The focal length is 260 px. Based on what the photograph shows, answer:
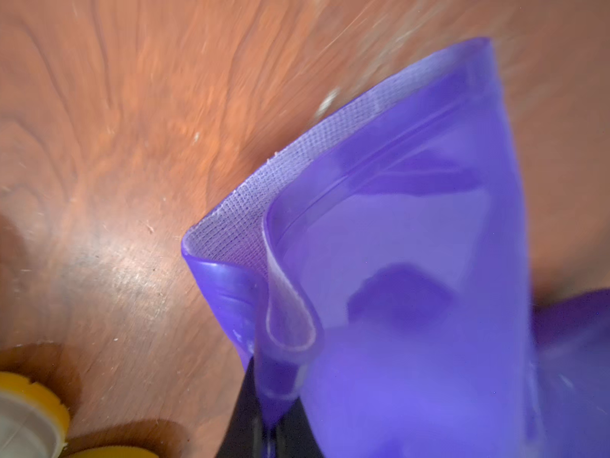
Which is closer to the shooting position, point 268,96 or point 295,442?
point 295,442

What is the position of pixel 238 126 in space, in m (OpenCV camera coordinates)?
(-0.038, -0.054, 0.140)

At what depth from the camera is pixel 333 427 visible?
0.210m

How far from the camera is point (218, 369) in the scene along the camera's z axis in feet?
0.616

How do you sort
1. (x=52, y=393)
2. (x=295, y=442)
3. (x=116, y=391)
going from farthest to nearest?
(x=116, y=391) → (x=52, y=393) → (x=295, y=442)

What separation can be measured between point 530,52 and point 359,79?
4.64 inches

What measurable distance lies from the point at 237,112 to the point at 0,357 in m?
0.204

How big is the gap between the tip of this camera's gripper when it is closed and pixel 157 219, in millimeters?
103

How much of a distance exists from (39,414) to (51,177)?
13.3 centimetres

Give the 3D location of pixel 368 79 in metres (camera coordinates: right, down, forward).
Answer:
(0.036, -0.081, 0.155)

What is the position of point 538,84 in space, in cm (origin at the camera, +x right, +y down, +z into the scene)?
(15.4, -9.0, 19.4)

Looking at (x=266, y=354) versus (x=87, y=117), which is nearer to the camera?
(x=266, y=354)

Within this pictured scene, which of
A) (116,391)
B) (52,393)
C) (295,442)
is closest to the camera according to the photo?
(295,442)

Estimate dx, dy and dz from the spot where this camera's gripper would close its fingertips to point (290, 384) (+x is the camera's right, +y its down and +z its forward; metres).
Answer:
(0.009, -0.008, -0.022)

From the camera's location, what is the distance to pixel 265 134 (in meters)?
0.146

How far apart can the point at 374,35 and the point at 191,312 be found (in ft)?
0.634

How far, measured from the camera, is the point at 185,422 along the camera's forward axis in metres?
0.195

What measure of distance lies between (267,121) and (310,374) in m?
0.156

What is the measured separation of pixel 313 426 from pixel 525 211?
9.41 inches

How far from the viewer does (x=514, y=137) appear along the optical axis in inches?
7.93

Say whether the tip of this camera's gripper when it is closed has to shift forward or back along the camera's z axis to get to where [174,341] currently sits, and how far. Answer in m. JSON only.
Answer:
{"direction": "forward", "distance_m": 0.074}

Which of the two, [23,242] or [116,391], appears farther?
[116,391]

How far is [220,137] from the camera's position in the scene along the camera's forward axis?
13.9 centimetres

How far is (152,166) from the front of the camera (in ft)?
0.431

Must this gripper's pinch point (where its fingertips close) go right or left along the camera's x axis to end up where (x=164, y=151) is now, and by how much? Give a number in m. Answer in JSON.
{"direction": "left", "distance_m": 0.064}

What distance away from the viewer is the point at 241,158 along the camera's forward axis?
14.6 cm

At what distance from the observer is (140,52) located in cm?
11.5
